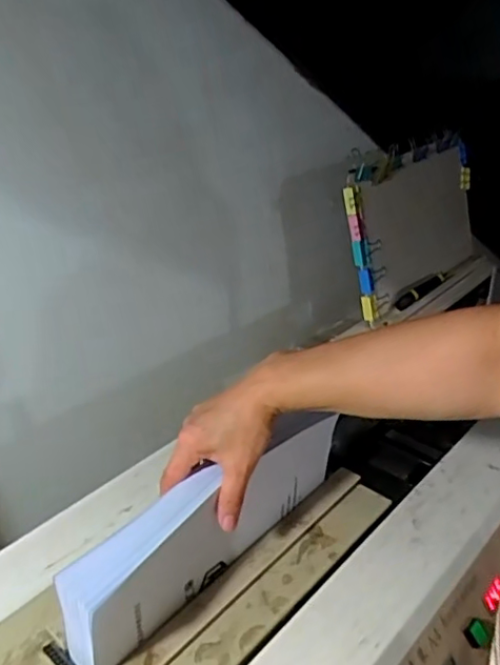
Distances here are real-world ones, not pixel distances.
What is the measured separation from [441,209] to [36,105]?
2.360ft

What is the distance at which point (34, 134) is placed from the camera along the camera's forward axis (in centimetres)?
90.8

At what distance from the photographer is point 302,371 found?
47.7 cm

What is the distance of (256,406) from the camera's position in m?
0.488

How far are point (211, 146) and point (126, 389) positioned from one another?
0.465m

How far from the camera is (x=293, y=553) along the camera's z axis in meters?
0.575

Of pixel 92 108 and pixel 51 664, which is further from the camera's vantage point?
pixel 92 108

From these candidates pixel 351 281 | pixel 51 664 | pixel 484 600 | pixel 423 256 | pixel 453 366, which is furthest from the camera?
pixel 351 281

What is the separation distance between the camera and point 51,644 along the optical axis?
0.503 m

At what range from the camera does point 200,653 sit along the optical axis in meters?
0.490

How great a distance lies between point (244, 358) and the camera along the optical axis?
1257 mm

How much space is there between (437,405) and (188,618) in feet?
0.915

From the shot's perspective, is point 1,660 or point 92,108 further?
point 92,108

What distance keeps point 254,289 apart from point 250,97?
0.396 m

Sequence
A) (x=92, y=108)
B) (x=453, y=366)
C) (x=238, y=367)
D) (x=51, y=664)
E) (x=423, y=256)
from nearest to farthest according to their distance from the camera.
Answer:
(x=453, y=366)
(x=51, y=664)
(x=92, y=108)
(x=423, y=256)
(x=238, y=367)

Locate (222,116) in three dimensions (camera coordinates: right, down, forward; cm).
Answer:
(-4.7, -37.6, 104.5)

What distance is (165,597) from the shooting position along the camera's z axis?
0.509 metres

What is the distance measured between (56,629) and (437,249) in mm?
887

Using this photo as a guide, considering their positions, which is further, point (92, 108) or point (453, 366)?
point (92, 108)

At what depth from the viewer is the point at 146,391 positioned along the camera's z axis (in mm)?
1123

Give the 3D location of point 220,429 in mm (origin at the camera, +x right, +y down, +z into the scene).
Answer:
(-24, 81, 498)

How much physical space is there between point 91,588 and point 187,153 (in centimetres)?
81.1

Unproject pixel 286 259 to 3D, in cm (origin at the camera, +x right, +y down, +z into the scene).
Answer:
(8.1, -16.0, 130.8)
